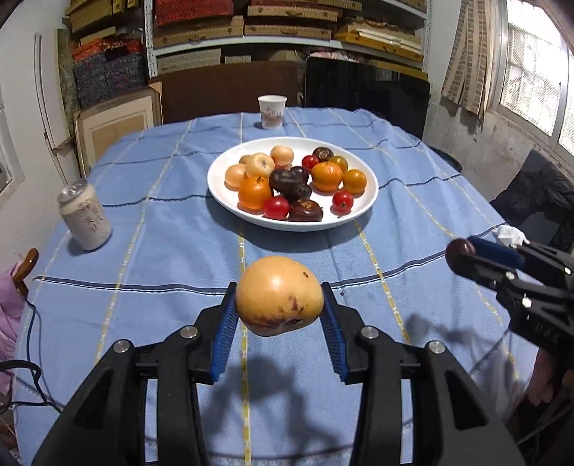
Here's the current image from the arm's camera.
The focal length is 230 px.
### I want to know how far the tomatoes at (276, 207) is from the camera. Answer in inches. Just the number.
10.9

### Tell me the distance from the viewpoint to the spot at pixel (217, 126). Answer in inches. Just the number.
22.7

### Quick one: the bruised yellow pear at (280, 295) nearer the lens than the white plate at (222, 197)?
Yes

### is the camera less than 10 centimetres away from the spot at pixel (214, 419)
No

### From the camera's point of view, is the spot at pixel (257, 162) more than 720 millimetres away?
No

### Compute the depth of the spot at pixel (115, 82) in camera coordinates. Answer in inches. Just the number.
36.4

